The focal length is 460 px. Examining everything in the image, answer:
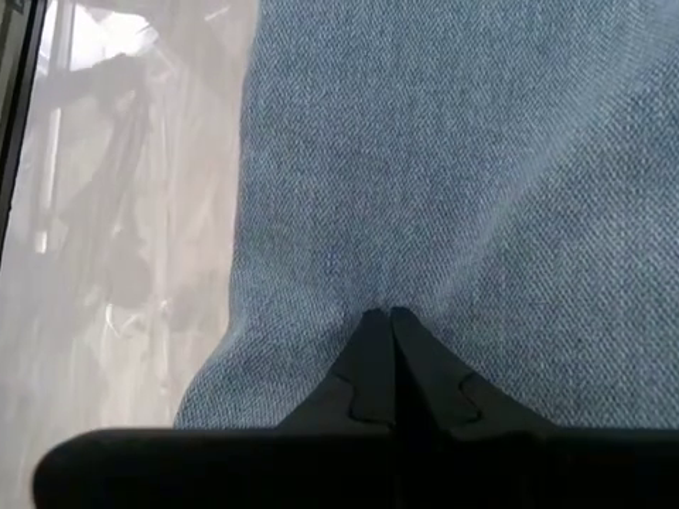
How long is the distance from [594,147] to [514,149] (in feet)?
0.065

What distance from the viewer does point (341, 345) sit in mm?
122

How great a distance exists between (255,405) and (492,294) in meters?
0.067

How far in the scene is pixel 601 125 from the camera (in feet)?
0.350

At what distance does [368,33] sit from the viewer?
135mm

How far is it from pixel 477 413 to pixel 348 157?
88 mm

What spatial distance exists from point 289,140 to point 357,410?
9.2cm

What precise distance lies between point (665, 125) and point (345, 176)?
0.257 feet

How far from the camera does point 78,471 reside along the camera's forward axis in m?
0.035

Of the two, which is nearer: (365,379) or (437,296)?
(365,379)

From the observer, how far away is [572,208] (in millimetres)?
107

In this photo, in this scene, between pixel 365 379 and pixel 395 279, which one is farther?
pixel 395 279

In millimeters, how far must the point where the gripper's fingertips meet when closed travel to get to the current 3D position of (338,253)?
29

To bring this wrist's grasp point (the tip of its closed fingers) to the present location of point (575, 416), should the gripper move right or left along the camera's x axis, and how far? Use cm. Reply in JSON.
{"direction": "right", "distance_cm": 4.1}

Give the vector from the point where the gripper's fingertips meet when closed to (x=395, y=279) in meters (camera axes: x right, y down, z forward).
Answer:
(0.004, -0.012, 0.016)

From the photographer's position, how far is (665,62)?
0.104m

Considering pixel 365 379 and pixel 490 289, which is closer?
pixel 365 379

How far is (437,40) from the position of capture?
0.131m

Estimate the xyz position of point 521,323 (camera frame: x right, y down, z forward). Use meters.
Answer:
(0.044, 0.016, 0.109)

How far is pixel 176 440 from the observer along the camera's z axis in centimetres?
3.5

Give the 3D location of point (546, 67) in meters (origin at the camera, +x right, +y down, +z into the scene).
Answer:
(0.055, -0.050, 0.121)

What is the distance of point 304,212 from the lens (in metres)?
0.130

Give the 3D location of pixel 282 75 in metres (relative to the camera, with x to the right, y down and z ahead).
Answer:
(-0.017, -0.054, 0.137)

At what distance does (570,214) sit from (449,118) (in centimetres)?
4.3
